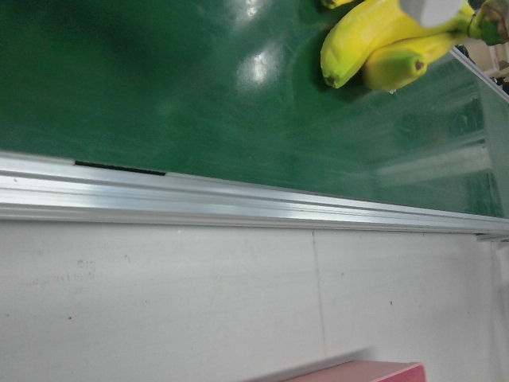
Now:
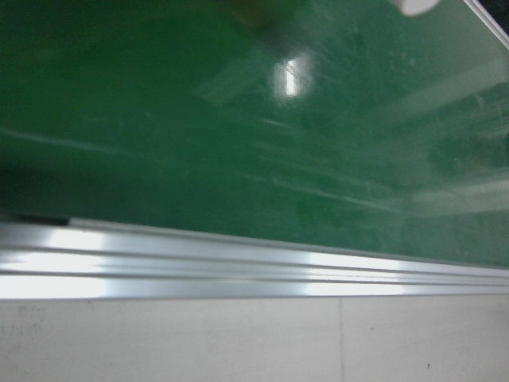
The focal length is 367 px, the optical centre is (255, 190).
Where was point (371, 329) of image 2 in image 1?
[342, 274]
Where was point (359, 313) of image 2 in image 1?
[331, 261]
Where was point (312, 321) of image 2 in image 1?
[294, 268]
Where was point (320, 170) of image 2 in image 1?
[293, 143]
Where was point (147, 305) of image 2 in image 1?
[168, 258]
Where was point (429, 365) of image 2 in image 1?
[391, 303]
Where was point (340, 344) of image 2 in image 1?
[318, 286]
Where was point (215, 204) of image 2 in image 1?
[233, 165]
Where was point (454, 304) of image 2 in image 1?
[411, 253]
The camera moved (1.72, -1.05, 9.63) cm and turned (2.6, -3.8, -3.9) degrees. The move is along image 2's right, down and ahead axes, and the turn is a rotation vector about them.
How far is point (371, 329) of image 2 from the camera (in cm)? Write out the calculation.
Same point in image 1: (342, 274)
Lens distortion: small
Without the rotation = (342, 274) rotated by (-2.6, 3.8, 3.9) degrees = (363, 300)
Shift in y = 300 - 329 = -29 px
Pixels from centre = 300 - 190 = 110 px
Depth = (focal length × move down - pixels from centre × move ahead) / shift = (367 × (-1.05) - 110 × 9.63) / (-29) = (-385.35 - 1059.3) / (-29) = -1444.65 / (-29) = 49.8 cm
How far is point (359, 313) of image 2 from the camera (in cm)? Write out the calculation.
Same point in image 1: (331, 261)
Lens distortion: small
Without the rotation = (331, 261) rotated by (-2.6, 3.8, 3.9) degrees = (352, 286)
Shift in y = 286 - 313 = -27 px
Pixels from centre = 286 - 190 = 96 px
Depth = (focal length × move down - pixels from centre × move ahead) / shift = (367 × (-1.05) - 96 × 9.63) / (-27) = (-385.35 - 924.48) / (-27) = -1309.83 / (-27) = 48.5 cm
